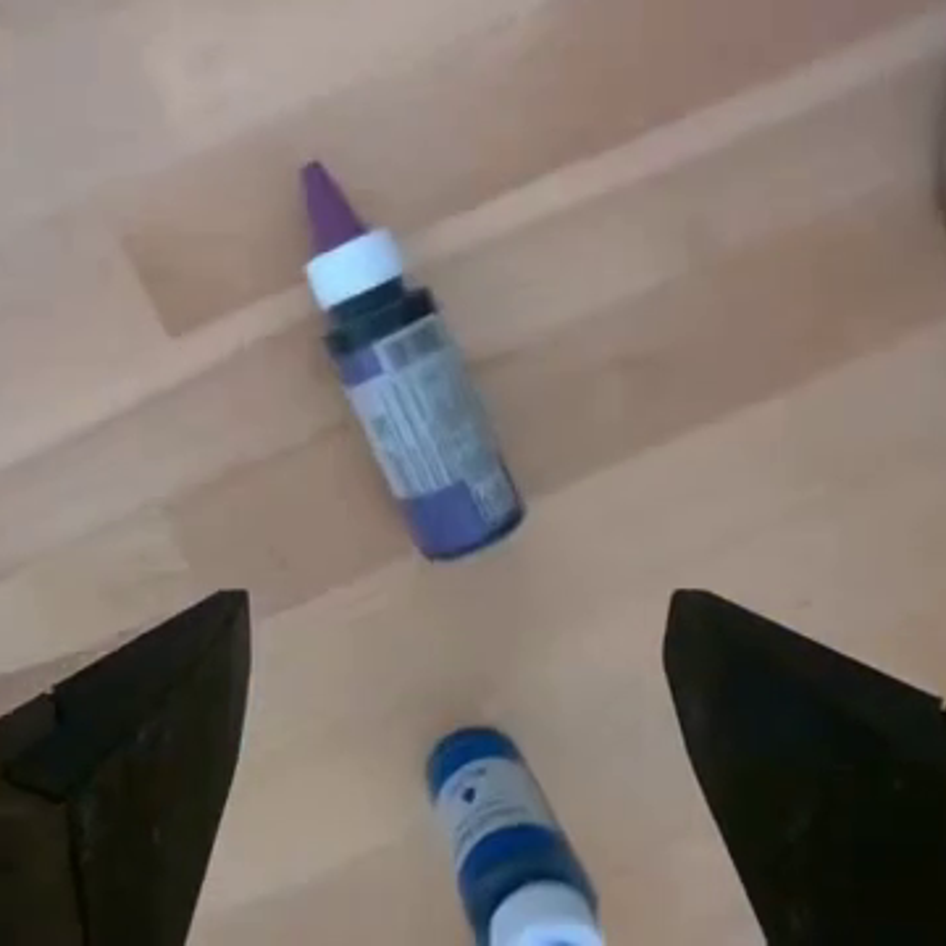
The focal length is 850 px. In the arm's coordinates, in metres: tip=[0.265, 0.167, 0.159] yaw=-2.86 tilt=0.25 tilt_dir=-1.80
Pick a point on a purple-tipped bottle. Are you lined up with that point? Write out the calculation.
Purple-tipped bottle: pixel (405, 408)
Where the gripper would land: (324, 472)
Error right in the picture ≈ 0.022 m
Error up in the picture ≈ 0.023 m
Picture right, in the arm's axes = (cos(yaw), sin(yaw)) = (cos(-2.86), sin(-2.86)) = (-0.961, -0.278)
Picture up, in the arm's axes = (-sin(yaw), cos(yaw)) = (0.278, -0.961)
Move = error right × picture right + error up × picture up = 0.022 × (-0.961, -0.278) + 0.023 × (0.278, -0.961) = (-0.015, -0.028) m
Target = tip + move = (0.265, 0.167) + (-0.015, -0.028) = (0.250, 0.139) m
Distance to move = √((-0.015)² + (-0.028)²) = 0.032 m
Lined up (within 0.02 m)? 0.032 ≥ 0.02, so no
